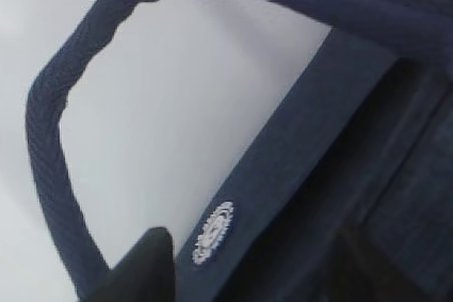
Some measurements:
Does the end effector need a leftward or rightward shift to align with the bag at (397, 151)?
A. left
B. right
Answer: B.
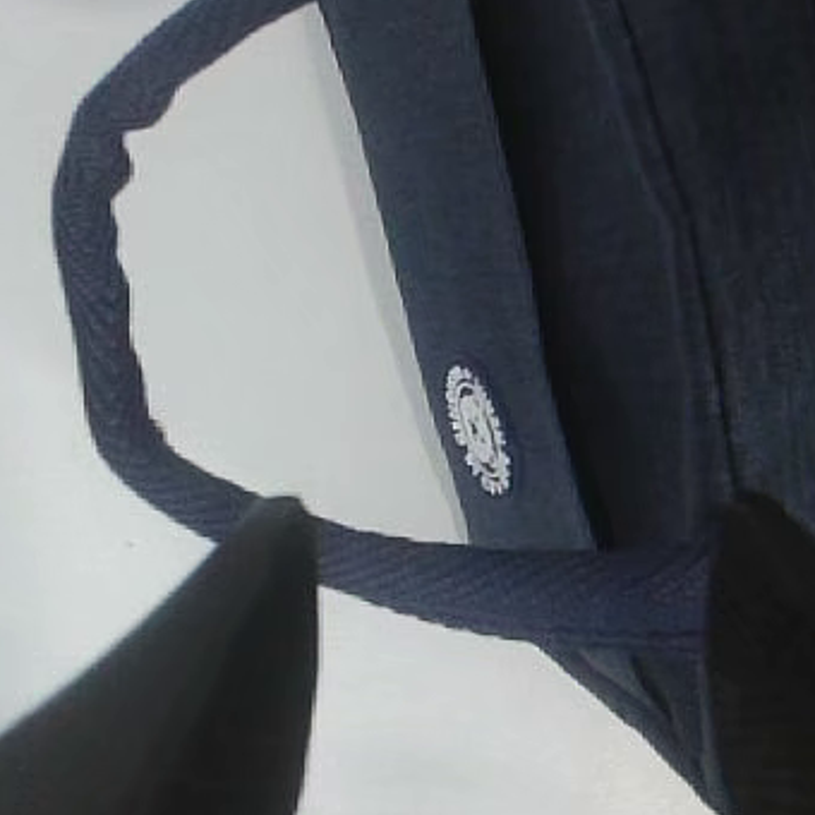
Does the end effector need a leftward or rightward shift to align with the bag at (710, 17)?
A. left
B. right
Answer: B.
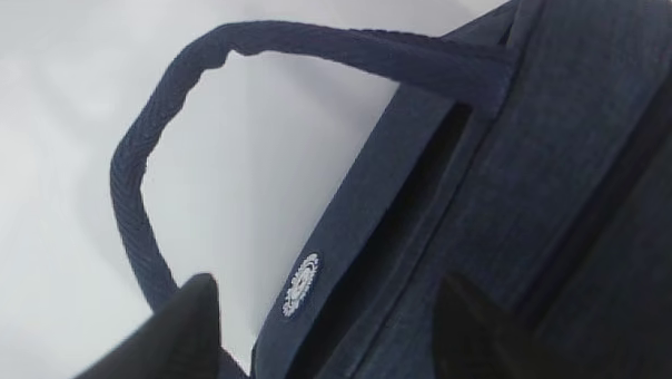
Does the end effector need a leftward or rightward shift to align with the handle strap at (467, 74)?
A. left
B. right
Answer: B.
